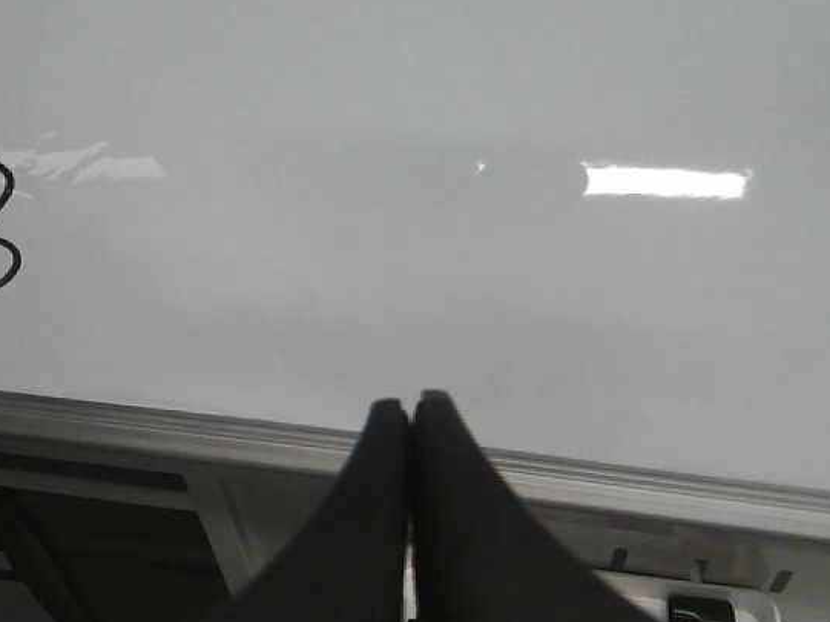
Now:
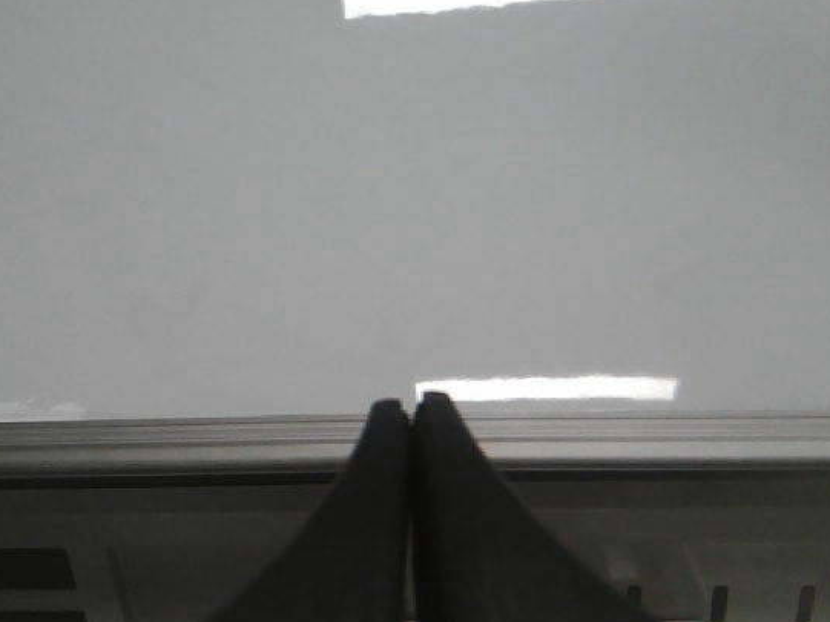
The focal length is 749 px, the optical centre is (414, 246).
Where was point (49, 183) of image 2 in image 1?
[156, 174]
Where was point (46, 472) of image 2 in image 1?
[172, 457]
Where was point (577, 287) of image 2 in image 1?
[706, 349]
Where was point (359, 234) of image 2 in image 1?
[477, 265]
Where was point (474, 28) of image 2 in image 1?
[633, 40]
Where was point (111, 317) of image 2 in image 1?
[224, 319]
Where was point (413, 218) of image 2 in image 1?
[536, 256]
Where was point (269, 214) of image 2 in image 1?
[383, 233]
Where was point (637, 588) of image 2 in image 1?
[704, 561]
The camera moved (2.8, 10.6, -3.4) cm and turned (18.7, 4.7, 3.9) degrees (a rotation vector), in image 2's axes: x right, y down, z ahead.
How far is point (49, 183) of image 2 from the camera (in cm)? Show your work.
In image 1: (156, 174)
Lens distortion: small
Without the rotation = (156, 174) rotated by (-18.7, -4.7, -3.9) degrees = (81, 445)
Shift in y = 445 − 183 = 262 px
Pixels from centre = 445 − 246 = 199 px
Depth = (focal length × move down − pixels from centre × move ahead) / shift = (749 × 10.6 − 199 × (-3.4)) / 262 = (7939.4 − (-676.6)) / 262 = 8616 / 262 = 32.9 cm
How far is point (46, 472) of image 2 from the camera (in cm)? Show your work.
In image 1: (172, 457)
Lens distortion: small
Without the rotation = (172, 457) rotated by (-18.7, -4.7, -3.9) degrees = (80, 796)
Shift in y = 796 − 472 = 324 px
Pixels from centre = 796 − 246 = 550 px
Depth = (focal length × move down − pixels from centre × move ahead) / shift = (749 × 10.6 − 550 × (-3.4)) / 324 = (7939.4 − (-1870)) / 324 = 9809.4 / 324 = 30.3 cm
